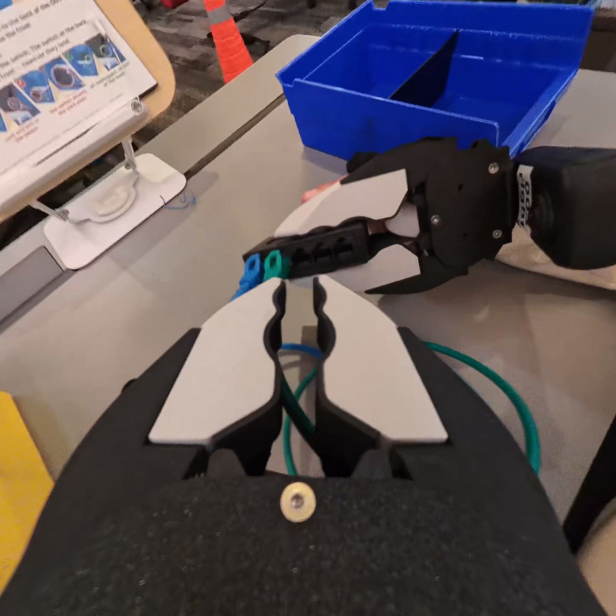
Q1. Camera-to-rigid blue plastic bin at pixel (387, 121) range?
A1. The depth of the rigid blue plastic bin at pixel (387, 121) is 31.6cm.

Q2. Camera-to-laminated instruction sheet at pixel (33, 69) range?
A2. The depth of the laminated instruction sheet at pixel (33, 69) is 29.3cm.

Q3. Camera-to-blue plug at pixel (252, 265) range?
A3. The depth of the blue plug at pixel (252, 265) is 18.7cm.

